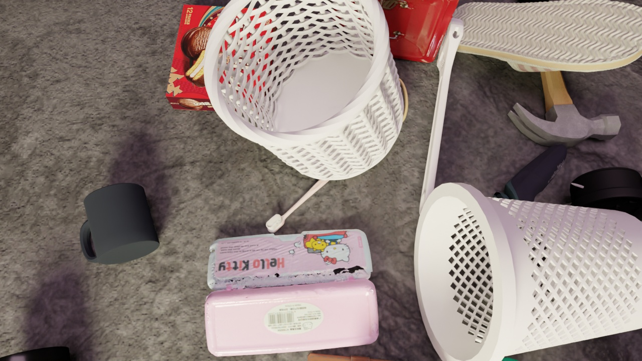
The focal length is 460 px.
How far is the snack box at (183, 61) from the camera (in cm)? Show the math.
Endpoints: (200, 5), (188, 110)
Physical size ≈ 15.2 cm
Size in the image = √((200 − 188)² + (110 − 5)²) = 106 px
Distance from the camera = focal length × physical size ÷ size in the image = 460 × 15.2 ÷ 106 = 66.0 cm
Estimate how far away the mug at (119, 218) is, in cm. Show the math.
Endpoints: (119, 183), (119, 263)
Physical size ≈ 9.9 cm
Size in the image = 263 − 183 = 80 px
Distance from the camera = focal length × physical size ÷ size in the image = 460 × 9.9 ÷ 80 = 56.9 cm
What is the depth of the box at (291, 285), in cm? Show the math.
Endpoints: (204, 302), (377, 302)
Physical size ≈ 20.5 cm
Size in the image = 377 − 204 = 173 px
Distance from the camera = focal length × physical size ÷ size in the image = 460 × 20.5 ÷ 173 = 54.5 cm
